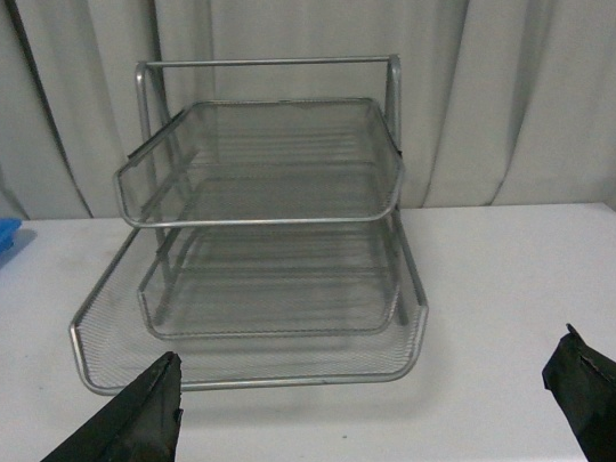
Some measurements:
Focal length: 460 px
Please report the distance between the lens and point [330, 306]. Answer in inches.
21.3 inches.
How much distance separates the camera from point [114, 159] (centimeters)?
71.2 centimeters.
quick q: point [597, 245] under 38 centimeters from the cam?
No.
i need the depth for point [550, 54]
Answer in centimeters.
63.8 centimeters.
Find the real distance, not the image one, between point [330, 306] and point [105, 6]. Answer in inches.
19.0 inches.
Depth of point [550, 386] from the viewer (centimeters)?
10.1 centimeters.
